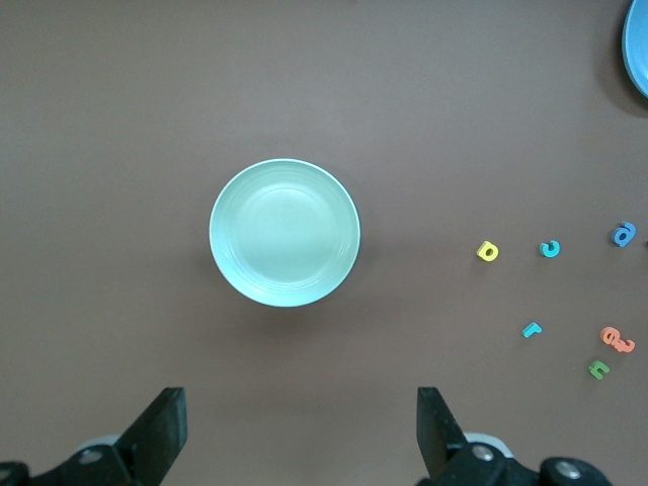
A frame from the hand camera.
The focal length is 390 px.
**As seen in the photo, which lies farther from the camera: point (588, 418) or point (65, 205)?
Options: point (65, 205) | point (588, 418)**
point (588, 418)

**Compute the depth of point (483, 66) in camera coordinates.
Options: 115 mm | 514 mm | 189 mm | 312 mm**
514 mm

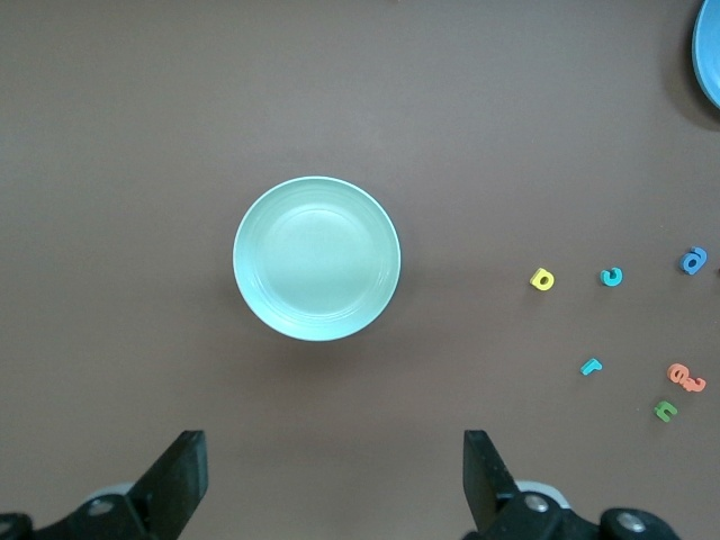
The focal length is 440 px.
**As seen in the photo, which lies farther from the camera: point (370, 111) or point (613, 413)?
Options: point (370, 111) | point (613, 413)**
point (613, 413)

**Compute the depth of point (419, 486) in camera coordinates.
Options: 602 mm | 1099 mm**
602 mm

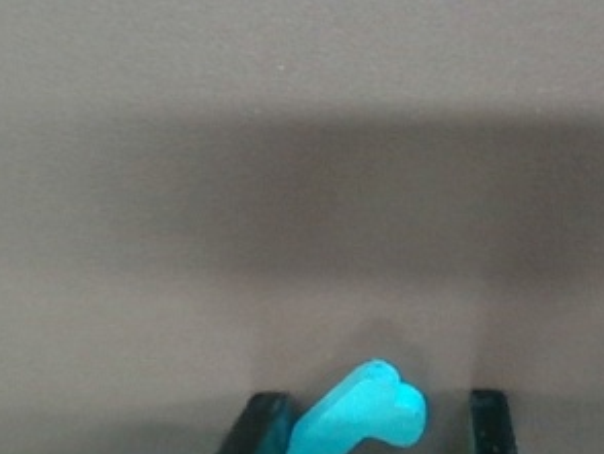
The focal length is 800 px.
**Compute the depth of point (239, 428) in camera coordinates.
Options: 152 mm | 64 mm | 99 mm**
152 mm

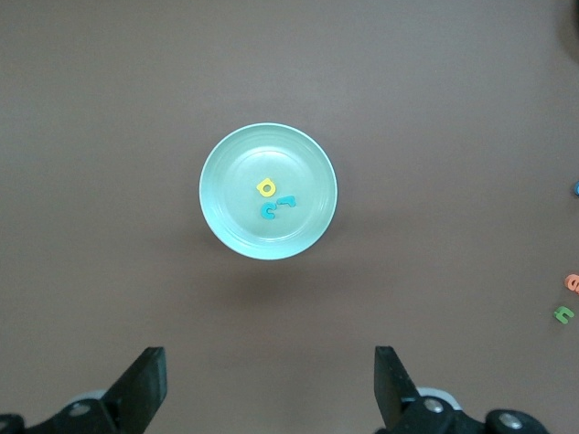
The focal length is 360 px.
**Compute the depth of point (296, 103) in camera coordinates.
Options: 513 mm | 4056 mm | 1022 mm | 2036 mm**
513 mm

